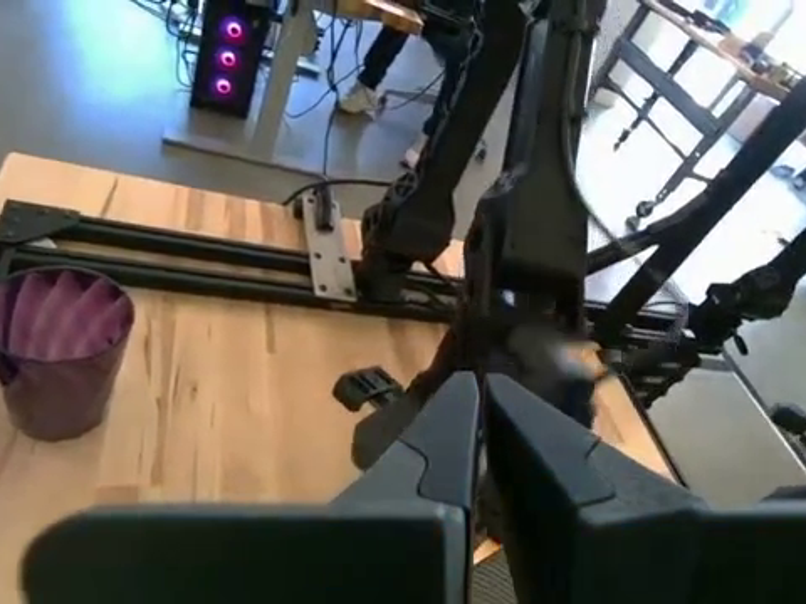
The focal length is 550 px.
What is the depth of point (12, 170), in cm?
58.3
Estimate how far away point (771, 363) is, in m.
2.824
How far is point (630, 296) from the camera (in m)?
0.767
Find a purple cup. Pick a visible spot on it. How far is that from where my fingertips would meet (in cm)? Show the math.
Where the fingertips would meet: at (487, 401), depth ≈ 11.0 cm
Purple cup: at (54, 312), depth ≈ 41.4 cm
Forward = object depth - fingertip depth = 41.4 - 11.0 = 30.4 cm
Right of the fingertips ≈ -30.4 cm
Down from the fingertips ≈ -1.4 cm
Total distance = sqrt(forward^2 + right^2 + down^2) = sqrt(30.4^2 + (-30.4)^2 + (-1.4)^2) = 43.0 cm
